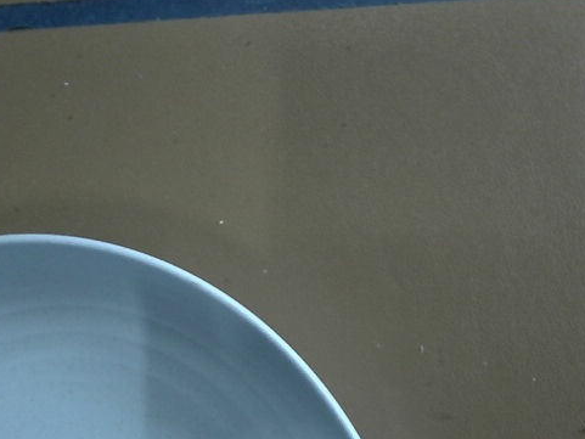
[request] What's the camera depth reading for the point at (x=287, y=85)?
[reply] roughly 0.188 metres
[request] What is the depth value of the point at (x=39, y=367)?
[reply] roughly 0.184 metres
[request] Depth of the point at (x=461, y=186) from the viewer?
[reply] roughly 0.177 metres
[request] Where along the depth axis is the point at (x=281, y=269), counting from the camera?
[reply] roughly 0.183 metres
